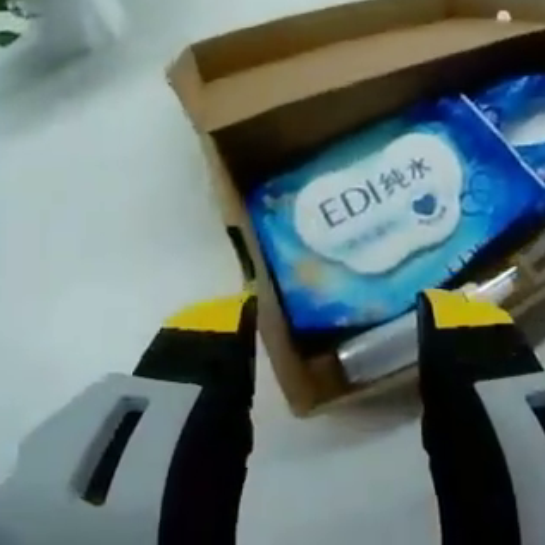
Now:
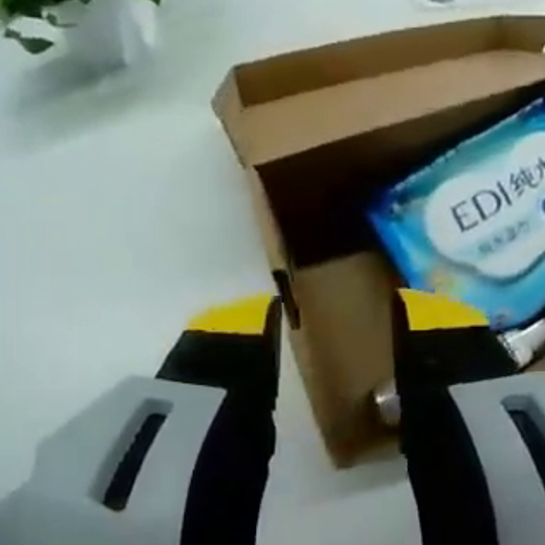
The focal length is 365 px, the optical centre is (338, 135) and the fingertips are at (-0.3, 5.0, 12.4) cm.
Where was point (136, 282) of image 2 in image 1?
[109, 261]
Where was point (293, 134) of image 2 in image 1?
[248, 102]
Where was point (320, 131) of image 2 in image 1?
[274, 97]
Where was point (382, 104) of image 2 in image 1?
[334, 71]
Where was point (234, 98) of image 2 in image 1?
[193, 74]
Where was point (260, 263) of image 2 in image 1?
[216, 222]
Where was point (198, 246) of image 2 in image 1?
[164, 219]
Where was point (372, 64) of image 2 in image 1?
[326, 35]
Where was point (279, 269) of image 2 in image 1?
[234, 225]
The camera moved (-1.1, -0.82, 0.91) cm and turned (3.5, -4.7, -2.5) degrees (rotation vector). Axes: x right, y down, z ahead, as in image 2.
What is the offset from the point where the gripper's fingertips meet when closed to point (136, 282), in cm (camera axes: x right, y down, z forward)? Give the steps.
Same point in image 1: (109, 261)
Lens distortion: too large to triangulate
Depth: about 23.1 cm
Right of the camera: about -15.4 cm
Down from the camera: about 11.3 cm
From the fingertips = (right, down, depth) - fingertips = (-15.4, 11.3, 23.1) - (-0.3, 5.0, 12.4) = (-15.1, 6.3, 10.7) cm
Between the fingers? no
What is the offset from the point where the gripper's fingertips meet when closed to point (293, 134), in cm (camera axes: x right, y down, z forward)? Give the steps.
Same point in image 1: (248, 102)
Lens distortion: too large to triangulate
Depth: about 22.4 cm
Right of the camera = (x - centre x) * depth / focal length = (293 - 338) * 22.4 / 365 = -2.8 cm
Down from the camera = (y - centre y) * depth / focal length = (134 - 135) * 22.4 / 365 = -0.1 cm
From the fingertips = (right, down, depth) - fingertips = (-2.8, -0.1, 22.4) - (-0.3, 5.0, 12.4) = (-2.5, -5.1, 10.0) cm
Between the fingers? no
